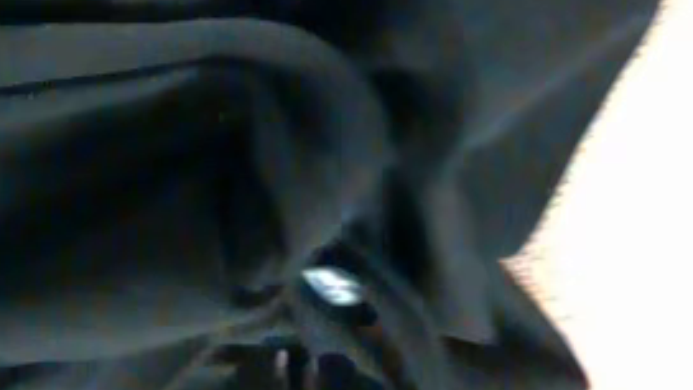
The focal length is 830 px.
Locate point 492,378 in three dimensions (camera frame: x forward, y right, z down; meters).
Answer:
(0.216, 0.036, 0.045)

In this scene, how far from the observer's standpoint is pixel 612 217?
208 millimetres

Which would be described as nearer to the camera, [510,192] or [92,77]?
[92,77]

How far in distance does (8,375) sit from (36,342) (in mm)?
36

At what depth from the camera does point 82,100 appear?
0.181 metres

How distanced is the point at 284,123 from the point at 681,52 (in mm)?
91

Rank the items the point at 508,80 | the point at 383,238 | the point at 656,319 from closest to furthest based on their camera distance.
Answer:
1. the point at 508,80
2. the point at 383,238
3. the point at 656,319

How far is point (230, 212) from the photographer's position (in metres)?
0.185

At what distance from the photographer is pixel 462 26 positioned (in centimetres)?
16.2

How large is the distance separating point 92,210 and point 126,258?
0.048 feet

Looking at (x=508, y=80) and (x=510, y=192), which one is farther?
(x=510, y=192)

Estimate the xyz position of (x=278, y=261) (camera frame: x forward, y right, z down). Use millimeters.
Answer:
(177, -15, 14)

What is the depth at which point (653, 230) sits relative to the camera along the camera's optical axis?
8.27 inches

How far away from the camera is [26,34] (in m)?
0.171

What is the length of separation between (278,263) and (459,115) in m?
0.049

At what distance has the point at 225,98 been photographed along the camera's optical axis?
0.595 ft

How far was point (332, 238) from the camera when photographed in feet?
0.599

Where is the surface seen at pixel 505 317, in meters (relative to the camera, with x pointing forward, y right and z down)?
(0.212, 0.039, 0.029)

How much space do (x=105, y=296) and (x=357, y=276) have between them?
0.057 meters

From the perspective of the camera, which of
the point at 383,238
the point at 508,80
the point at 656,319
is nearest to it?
the point at 508,80

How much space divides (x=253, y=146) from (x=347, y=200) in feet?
0.079

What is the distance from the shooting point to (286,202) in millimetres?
177
